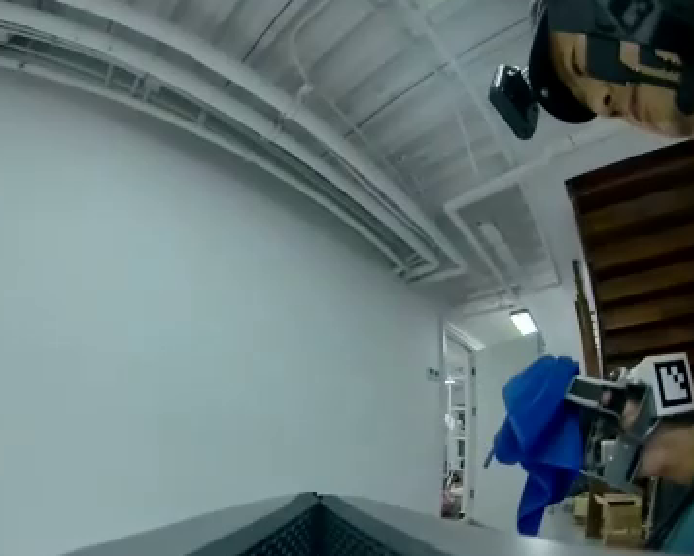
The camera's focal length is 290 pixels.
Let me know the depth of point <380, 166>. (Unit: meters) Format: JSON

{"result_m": 1.937}

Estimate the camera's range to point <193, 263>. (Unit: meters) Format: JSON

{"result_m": 1.206}

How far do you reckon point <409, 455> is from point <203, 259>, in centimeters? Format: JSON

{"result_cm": 185.5}

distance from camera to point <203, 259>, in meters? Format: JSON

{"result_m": 1.249}

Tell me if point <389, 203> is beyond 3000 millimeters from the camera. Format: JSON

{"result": false}

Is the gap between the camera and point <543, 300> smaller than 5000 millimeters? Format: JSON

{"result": true}

